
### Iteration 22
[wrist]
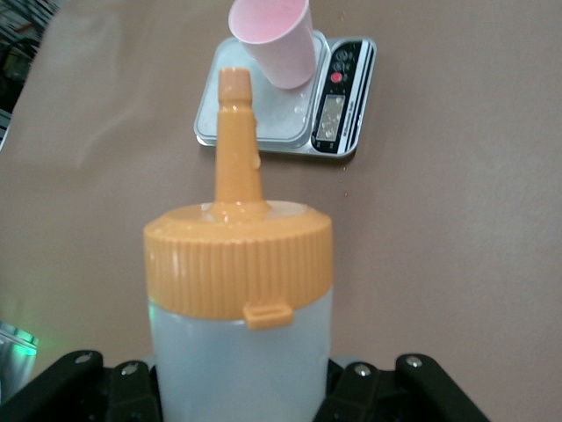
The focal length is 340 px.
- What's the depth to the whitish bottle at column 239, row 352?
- Approx. 74 mm.
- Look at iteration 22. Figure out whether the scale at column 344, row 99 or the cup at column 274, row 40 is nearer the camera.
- The cup.
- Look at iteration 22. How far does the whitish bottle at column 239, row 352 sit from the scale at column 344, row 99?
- Approx. 342 mm.

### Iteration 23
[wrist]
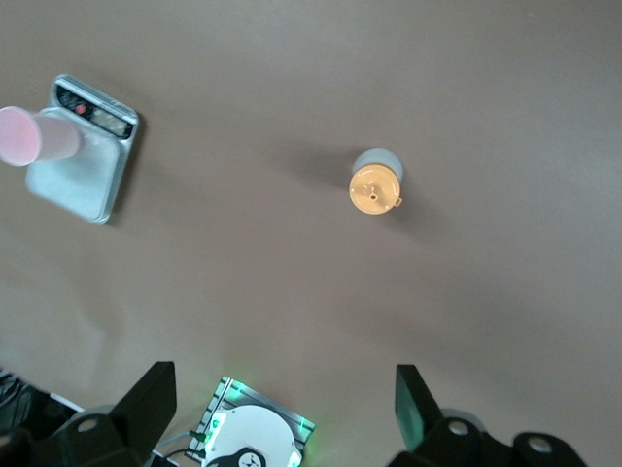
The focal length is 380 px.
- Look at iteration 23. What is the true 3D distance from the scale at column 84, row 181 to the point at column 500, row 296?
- Approx. 673 mm.
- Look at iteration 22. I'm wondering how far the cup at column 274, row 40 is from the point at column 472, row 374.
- Approx. 330 mm.
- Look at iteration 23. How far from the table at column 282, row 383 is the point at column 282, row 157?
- Approx. 403 mm.
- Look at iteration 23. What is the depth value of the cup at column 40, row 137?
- Approx. 496 mm.
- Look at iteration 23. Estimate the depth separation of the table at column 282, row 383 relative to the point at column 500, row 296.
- Approx. 118 mm.
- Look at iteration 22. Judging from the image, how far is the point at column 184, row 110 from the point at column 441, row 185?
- Approx. 347 mm.
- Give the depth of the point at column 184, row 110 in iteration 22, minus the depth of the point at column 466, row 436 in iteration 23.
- 376 mm.
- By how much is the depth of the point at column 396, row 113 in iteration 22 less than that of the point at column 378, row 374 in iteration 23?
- 270 mm.
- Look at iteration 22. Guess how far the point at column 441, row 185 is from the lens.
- Approx. 332 mm.
